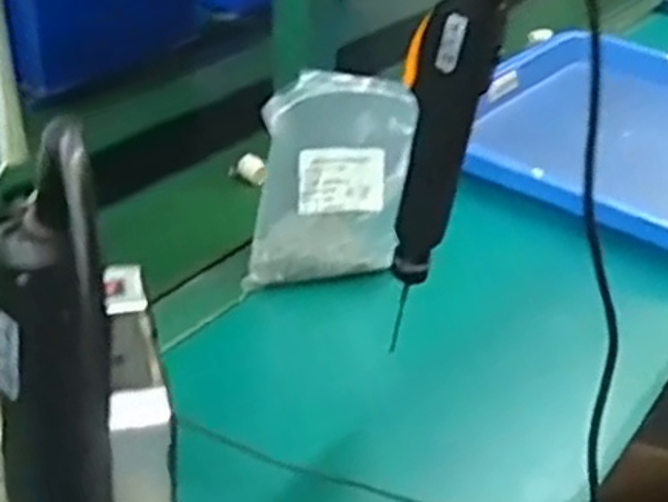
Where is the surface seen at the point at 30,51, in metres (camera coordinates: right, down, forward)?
(-0.342, -0.224, 1.088)

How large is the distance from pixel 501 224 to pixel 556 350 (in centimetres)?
13.2

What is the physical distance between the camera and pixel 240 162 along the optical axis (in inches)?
37.29

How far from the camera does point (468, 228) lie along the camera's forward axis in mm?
859

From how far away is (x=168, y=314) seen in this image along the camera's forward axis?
0.772 m

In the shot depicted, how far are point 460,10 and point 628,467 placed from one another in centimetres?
77.3

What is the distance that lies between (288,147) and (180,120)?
587 mm

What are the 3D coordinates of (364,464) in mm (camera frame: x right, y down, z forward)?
(24, 169, 758)

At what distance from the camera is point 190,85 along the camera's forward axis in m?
1.276

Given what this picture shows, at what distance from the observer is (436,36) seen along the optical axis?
52.8 centimetres

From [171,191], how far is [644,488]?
644mm

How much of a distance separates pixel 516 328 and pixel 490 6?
371mm

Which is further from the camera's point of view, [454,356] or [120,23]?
[120,23]

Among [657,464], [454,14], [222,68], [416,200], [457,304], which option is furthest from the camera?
[222,68]

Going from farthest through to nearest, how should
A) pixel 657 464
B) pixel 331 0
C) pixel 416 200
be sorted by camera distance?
pixel 657 464
pixel 331 0
pixel 416 200

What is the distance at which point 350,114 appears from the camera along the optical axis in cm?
75.5

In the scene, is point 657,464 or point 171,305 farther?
point 657,464

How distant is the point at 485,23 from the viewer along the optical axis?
0.516 m

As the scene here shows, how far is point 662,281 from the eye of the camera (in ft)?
2.890

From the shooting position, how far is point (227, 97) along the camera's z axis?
4.265 ft

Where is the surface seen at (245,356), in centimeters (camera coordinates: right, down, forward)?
(-7.0, 8.3, 75.6)

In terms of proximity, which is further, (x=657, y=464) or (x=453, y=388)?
(x=657, y=464)

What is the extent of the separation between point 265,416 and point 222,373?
0.048 meters
